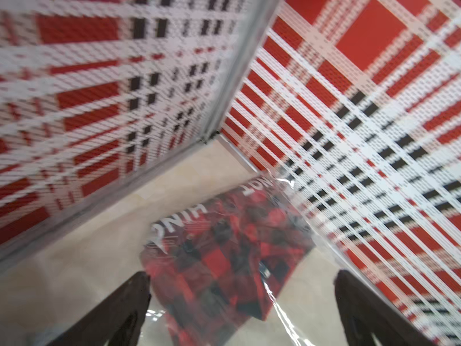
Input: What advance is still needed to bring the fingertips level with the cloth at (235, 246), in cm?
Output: 21.7 cm
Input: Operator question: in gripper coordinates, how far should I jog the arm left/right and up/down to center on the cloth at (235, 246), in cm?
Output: 0.9 cm left / 21.1 cm down
